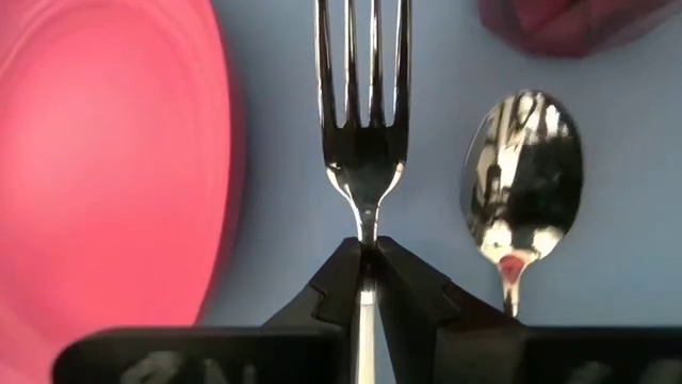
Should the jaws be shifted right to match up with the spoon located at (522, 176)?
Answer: yes
